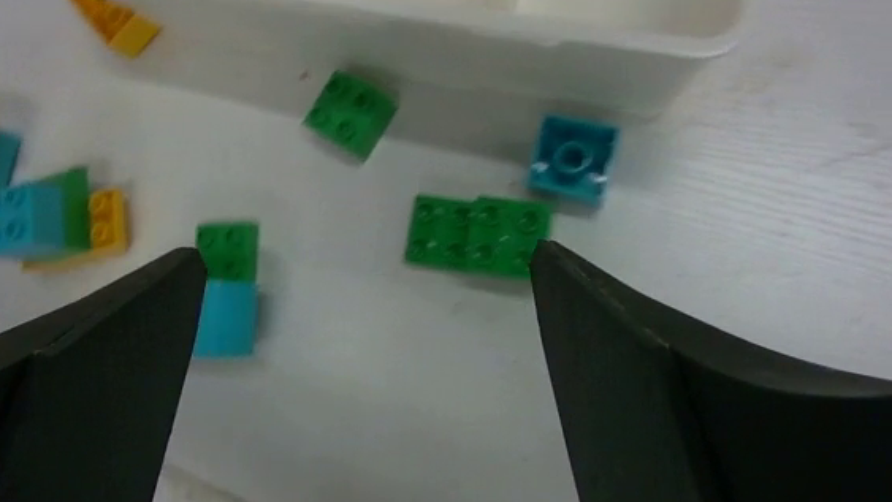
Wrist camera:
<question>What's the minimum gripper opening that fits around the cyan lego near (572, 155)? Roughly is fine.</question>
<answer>To fit around the cyan lego near (572, 155), the fingers should spread 3 cm.</answer>
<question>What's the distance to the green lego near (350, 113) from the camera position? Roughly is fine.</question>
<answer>The distance from the camera to the green lego near (350, 113) comes out to 30 cm.</answer>
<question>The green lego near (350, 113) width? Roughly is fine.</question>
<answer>The width across the green lego near (350, 113) works out to 4 cm.</answer>
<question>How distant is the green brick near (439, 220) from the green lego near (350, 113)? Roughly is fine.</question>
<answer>The distance of the green lego near (350, 113) from the green brick near (439, 220) is about 7 cm.</answer>
